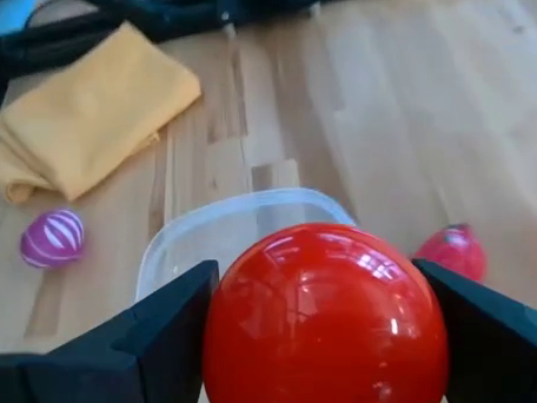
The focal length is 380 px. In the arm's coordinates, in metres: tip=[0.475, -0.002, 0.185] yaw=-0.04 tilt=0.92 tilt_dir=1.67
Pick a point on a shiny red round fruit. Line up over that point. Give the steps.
Shiny red round fruit: pixel (327, 322)
Going straight down, the gripper lands at: (318, 277)
Offset right in the picture ≈ 0.004 m
Offset up in the picture ≈ -0.021 m
Picture right, in the arm's axes = (cos(yaw), sin(yaw)) = (cos(-0.04), sin(-0.04)) = (0.999, -0.040)
Picture up, in the arm's axes = (-sin(yaw), cos(yaw)) = (0.040, 0.999)
Move = offset right × picture right + offset up × picture up = 0.004 × (0.999, -0.040) + (-0.021) × (0.040, 0.999) = (0.003, -0.021) m
Goal = tip + move = (0.475, -0.002) + (0.003, -0.021) = (0.478, -0.023) m
Length of the move = √(0.003² + (-0.021)²) = 0.021 m
Lined up before the move (within 0.02 m)? 0.021 ≥ 0.02, so no
